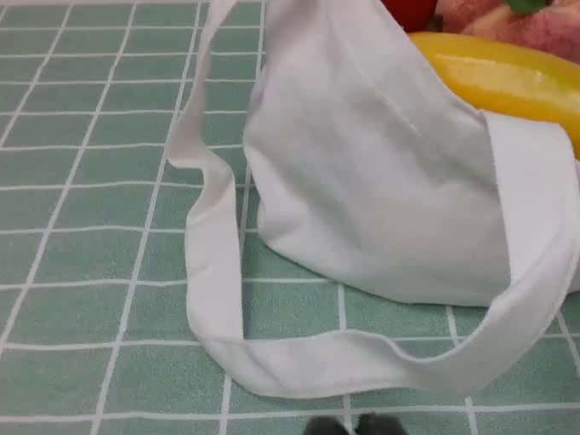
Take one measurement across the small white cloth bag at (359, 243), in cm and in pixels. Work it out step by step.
Actual size ≈ 13.0 cm
Edge pixels: (261, 394), (455, 96)
Size in the image = √((455 - 261)² + (394 - 96)²) = 356 px
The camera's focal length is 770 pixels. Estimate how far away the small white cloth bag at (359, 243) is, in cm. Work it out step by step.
Distance from the camera = focal length × actual size / size in the image = 770 × 13.0 / 356 = 28.1 cm
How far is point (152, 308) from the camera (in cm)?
33.3
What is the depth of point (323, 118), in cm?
30.2
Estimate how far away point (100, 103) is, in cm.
47.0
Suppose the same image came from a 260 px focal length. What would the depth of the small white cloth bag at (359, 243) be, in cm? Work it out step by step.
Distance from the camera = focal length × actual size / size in the image = 260 × 13.0 / 356 = 9.5 cm
